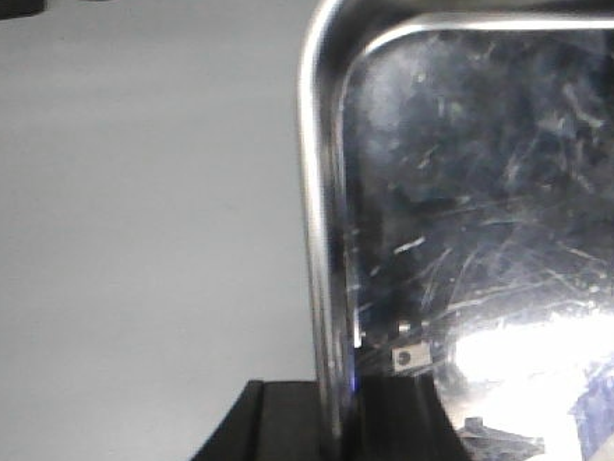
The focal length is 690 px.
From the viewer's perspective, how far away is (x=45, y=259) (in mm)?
1486

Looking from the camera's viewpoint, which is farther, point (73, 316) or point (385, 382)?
point (73, 316)

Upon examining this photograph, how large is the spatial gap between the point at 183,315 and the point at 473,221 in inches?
51.11

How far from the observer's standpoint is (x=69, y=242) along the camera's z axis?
5.076ft

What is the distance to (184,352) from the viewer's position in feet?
4.536

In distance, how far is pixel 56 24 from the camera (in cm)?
220.6

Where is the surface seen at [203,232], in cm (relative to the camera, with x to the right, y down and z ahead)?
(-24.1, 0.5, 160.5)

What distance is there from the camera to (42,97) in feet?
6.120

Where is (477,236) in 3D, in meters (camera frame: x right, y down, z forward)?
(0.041, 0.001, 0.164)

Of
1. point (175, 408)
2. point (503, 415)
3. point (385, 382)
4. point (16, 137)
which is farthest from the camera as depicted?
point (16, 137)

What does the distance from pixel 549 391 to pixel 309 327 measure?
6.374ft

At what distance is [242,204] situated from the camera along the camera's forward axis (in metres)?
1.769

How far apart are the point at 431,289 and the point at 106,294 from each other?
1334mm

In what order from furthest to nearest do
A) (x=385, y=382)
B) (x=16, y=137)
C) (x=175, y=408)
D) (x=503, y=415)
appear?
(x=16, y=137) > (x=175, y=408) > (x=503, y=415) > (x=385, y=382)

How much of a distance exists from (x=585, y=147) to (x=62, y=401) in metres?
1.254

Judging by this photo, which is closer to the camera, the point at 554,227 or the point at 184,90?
the point at 554,227

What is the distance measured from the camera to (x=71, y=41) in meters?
1.993

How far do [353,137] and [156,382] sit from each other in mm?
1248

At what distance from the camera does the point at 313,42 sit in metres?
0.142

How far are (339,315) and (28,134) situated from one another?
179.3 centimetres

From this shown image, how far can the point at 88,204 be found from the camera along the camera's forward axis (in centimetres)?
162.4

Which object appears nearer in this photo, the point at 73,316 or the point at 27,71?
the point at 73,316

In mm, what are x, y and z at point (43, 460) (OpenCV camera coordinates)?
(-454, 397, 1220)
